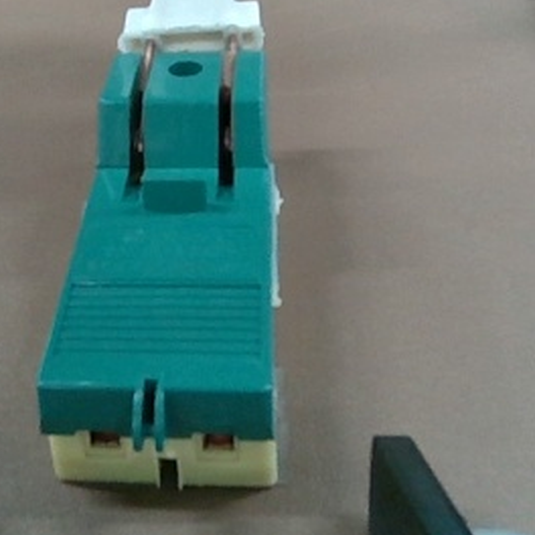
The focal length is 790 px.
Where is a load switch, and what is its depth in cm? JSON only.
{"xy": [173, 278], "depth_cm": 15.9}
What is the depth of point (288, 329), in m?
0.186
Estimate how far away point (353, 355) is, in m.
0.178
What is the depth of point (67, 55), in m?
0.320
